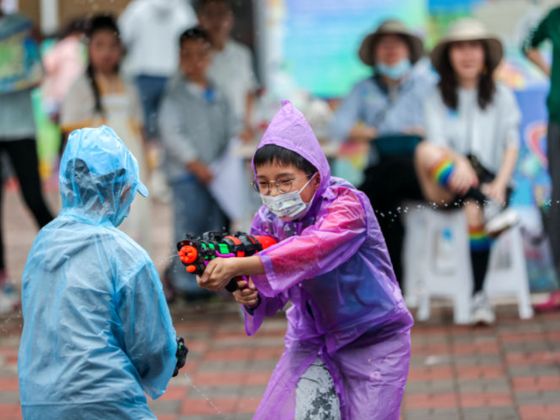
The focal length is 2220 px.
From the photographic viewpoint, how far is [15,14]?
547 inches

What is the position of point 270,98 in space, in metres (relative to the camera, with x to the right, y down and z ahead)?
(-0.07, -0.78, 15.48)

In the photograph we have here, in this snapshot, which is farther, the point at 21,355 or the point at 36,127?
the point at 36,127

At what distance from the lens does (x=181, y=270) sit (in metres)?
13.4

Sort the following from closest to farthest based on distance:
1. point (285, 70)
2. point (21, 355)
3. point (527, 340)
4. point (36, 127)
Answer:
point (21, 355)
point (527, 340)
point (36, 127)
point (285, 70)

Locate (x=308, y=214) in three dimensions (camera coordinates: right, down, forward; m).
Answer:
(0.09, 0.01, 6.90)

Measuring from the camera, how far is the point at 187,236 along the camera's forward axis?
6.19 metres

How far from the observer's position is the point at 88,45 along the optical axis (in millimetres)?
13789

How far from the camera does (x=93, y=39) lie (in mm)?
13641

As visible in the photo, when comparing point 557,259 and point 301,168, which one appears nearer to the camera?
point 301,168

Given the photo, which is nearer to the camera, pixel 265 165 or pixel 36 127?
pixel 265 165

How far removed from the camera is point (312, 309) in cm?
703

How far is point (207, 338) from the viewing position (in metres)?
12.3

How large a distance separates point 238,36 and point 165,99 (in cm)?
298

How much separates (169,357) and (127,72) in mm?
8184

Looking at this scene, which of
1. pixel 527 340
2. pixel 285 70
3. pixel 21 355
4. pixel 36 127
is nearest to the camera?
pixel 21 355

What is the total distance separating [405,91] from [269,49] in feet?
11.9

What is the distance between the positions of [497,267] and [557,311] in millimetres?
475

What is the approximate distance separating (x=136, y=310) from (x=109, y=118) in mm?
7886

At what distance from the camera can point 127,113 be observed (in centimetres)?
1389

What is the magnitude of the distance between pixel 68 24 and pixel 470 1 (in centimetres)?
351

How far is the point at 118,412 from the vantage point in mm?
5872

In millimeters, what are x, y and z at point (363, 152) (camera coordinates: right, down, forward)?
(518, -358, 13770)
